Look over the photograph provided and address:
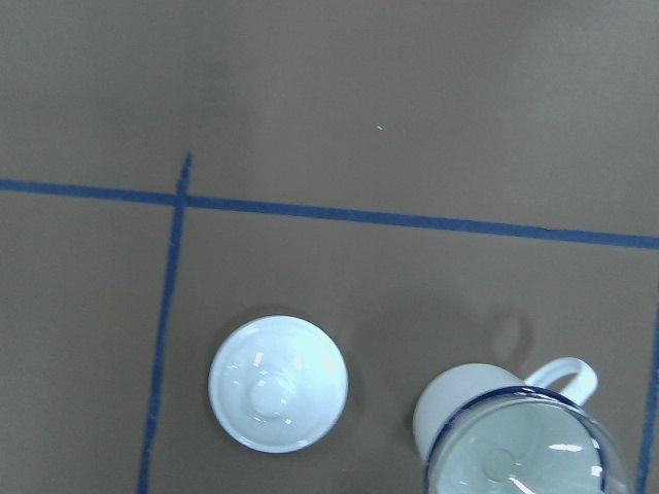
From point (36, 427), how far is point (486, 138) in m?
0.42

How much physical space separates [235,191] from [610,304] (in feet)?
0.99

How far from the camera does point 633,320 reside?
369mm

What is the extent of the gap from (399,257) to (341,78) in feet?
0.48

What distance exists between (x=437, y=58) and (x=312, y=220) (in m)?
0.16

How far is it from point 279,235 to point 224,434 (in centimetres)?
16.0

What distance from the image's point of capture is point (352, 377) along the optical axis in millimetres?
370

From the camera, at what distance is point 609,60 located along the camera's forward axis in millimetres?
370

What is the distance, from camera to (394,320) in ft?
1.21

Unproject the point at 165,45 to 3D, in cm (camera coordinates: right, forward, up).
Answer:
(-12.8, 37.2, 15.9)

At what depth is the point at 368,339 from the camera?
14.55 inches

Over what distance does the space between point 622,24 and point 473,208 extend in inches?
7.32

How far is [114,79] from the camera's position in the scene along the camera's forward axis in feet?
1.22

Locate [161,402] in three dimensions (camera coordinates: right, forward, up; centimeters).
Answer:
(-13.0, 37.0, -11.9)

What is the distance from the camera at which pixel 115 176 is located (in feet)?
1.22

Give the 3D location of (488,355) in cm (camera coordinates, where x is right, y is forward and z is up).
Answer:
(12.3, 36.9, -8.2)

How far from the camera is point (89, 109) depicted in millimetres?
372

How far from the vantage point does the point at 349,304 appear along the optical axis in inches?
14.56
